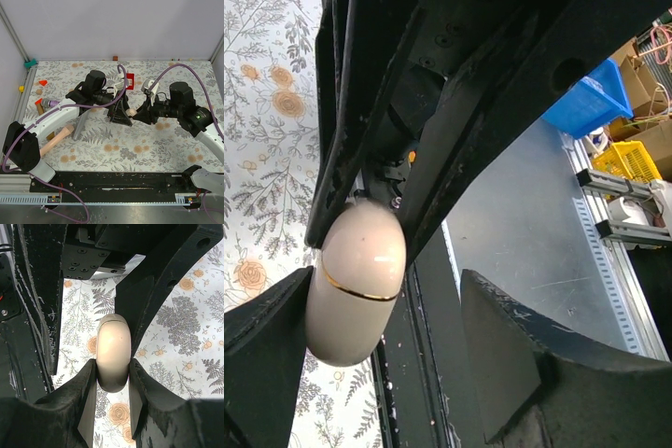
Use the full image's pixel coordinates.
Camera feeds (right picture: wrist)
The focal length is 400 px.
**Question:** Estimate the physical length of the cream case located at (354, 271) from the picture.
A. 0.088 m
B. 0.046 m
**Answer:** B

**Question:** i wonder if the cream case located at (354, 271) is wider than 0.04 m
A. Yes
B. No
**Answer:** B

